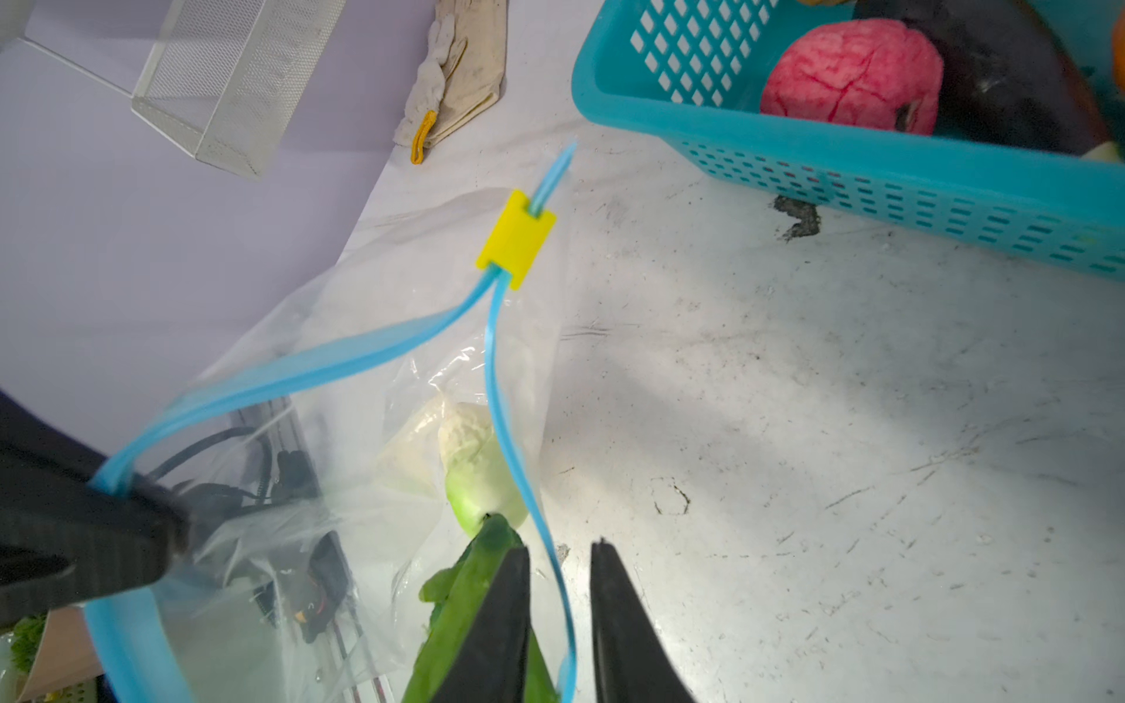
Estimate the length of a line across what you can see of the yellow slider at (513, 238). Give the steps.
Real span: about 1.3 cm
Edge pixels: (493, 227), (539, 253)
Span in pixels = sqrt((539 - 493)^2 + (253 - 227)^2) = 53 px
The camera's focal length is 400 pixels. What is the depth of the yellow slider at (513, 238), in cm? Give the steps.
Depth = focal length * real span / span in pixels = 400 * 1.3 / 53 = 9.8 cm
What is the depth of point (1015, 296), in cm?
16.7
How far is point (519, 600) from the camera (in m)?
0.075
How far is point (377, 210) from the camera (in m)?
0.538
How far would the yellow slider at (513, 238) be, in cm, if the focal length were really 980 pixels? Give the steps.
Depth = focal length * real span / span in pixels = 980 * 1.3 / 53 = 24.0 cm
